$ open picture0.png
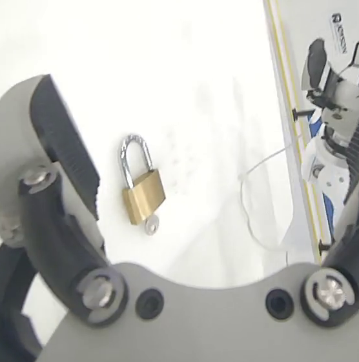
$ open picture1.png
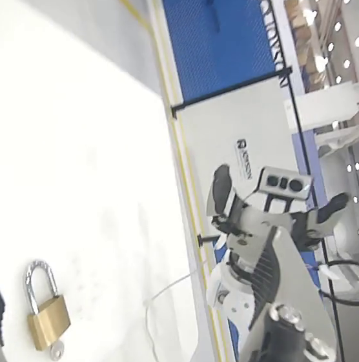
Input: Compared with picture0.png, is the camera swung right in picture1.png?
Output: yes
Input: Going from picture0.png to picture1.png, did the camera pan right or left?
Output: right
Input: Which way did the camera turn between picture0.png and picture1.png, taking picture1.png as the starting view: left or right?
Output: left
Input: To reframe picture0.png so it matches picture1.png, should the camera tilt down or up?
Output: up
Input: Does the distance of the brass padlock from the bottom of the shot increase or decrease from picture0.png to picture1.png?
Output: decrease
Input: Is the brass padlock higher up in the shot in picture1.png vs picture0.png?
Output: no
